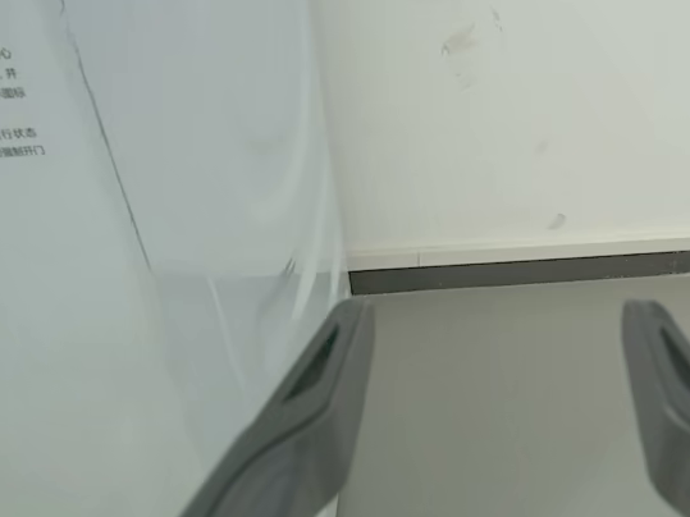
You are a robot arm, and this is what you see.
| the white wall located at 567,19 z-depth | 78.3 centimeters. |
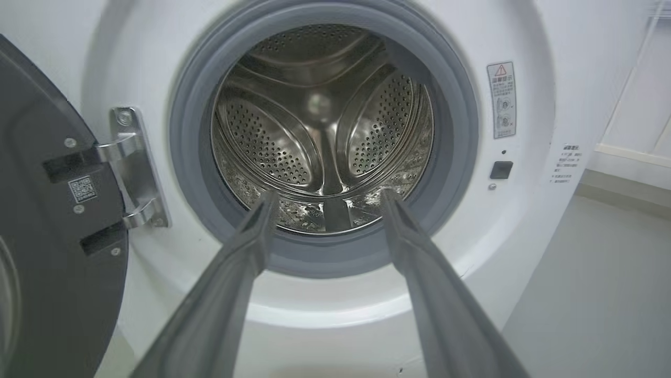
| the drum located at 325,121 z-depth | 68.7 centimeters. |
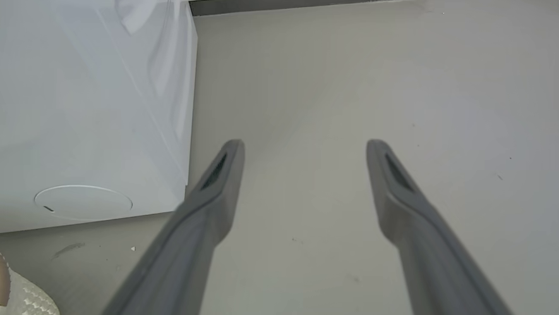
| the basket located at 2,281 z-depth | 32.7 centimeters. |
